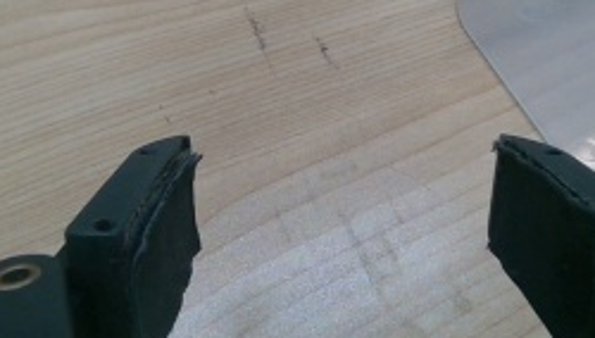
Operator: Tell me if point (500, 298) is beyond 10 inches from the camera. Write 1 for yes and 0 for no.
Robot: 0
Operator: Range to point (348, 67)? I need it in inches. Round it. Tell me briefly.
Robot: The estimated depth of point (348, 67) from the camera is 8 inches.
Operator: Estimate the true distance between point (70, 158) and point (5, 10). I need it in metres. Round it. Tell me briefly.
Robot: The actual distance between point (70, 158) and point (5, 10) is close to 0.08 metres.
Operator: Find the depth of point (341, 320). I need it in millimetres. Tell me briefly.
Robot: From where the picture was taken, point (341, 320) is about 154 millimetres away.
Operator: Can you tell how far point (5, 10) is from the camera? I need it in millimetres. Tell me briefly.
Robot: The camera sees point (5, 10) at a depth of 206 millimetres.
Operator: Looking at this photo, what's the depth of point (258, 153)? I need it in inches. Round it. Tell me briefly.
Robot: From the viewpoint of this photo, point (258, 153) is 7 inches away.
